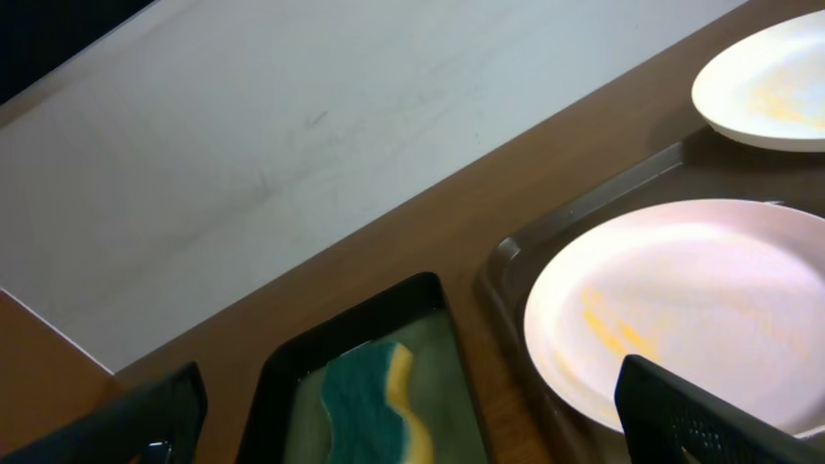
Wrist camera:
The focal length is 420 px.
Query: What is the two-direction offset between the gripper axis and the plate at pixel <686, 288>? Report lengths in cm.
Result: Right by 18.1 centimetres, then down by 8.1 centimetres
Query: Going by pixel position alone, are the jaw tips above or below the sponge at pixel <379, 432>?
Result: Above
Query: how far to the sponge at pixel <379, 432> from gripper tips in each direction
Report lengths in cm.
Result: Left by 2.1 centimetres, then down by 16.1 centimetres, then forward by 11.3 centimetres
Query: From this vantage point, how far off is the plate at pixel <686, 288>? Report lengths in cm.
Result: About 27.4 centimetres
